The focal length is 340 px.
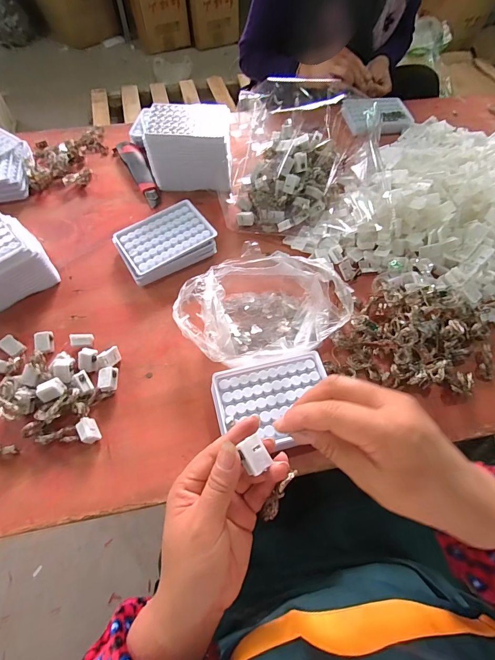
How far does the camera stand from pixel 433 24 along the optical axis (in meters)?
1.780

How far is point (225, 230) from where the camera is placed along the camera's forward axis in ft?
1.805

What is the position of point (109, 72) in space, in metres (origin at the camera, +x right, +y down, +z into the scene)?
(-0.787, -1.462, 1.912)

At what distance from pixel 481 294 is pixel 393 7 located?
2.530 feet

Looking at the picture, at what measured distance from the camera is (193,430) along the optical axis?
1.288 feet

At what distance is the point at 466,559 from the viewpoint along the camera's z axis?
0.234 m

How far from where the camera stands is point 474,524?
0.211 metres

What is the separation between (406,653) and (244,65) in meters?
1.134

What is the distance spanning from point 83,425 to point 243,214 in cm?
38.1

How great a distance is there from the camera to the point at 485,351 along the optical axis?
1.439 ft

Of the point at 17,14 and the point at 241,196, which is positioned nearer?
the point at 241,196

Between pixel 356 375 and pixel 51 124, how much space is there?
2.355 m

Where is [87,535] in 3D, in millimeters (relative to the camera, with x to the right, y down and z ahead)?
(-371, 476, 781)

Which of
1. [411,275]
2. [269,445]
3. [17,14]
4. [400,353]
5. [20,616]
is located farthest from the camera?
[17,14]

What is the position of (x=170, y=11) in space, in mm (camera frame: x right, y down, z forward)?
(-422, -1744, 1844)

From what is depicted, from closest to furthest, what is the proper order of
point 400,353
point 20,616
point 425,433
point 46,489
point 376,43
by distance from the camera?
point 425,433
point 46,489
point 400,353
point 20,616
point 376,43

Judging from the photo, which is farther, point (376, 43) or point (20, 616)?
point (376, 43)

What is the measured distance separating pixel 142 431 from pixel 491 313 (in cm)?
49.4

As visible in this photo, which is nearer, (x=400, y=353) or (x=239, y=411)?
(x=239, y=411)

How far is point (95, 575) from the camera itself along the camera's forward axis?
750mm

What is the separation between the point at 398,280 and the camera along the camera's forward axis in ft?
1.593

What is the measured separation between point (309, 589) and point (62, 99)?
98.85 inches

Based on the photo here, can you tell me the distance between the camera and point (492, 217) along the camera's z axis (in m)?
0.495
